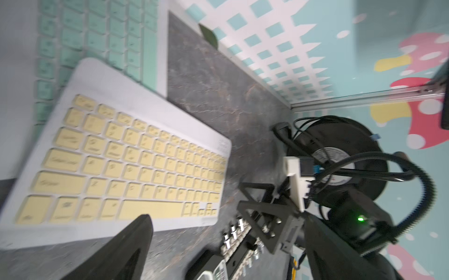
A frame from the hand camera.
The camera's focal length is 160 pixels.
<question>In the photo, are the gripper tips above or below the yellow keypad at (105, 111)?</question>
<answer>Below.</answer>
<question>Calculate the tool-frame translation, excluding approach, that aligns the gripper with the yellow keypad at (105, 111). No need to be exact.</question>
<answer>12 cm to the left, 4 cm up.</answer>
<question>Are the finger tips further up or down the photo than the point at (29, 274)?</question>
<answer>Up.</answer>
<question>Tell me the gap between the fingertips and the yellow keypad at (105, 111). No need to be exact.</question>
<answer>Around 16 cm.</answer>
